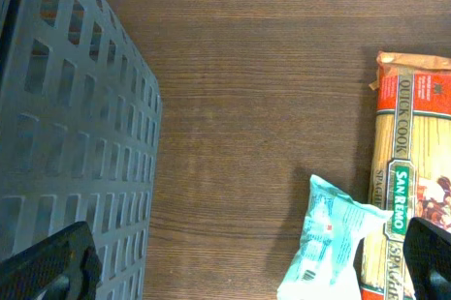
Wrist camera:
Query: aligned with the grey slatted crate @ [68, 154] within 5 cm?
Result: no
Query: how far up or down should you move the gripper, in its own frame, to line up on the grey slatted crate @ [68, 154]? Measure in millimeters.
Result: down by 21
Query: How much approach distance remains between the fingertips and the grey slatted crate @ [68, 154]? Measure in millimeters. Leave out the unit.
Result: 82
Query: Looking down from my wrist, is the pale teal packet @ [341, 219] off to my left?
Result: no
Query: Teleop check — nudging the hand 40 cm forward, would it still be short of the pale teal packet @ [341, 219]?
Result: no
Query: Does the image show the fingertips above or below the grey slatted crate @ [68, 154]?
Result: below
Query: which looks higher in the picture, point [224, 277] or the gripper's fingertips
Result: the gripper's fingertips
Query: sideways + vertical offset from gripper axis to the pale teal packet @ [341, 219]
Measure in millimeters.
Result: right by 89; down by 145
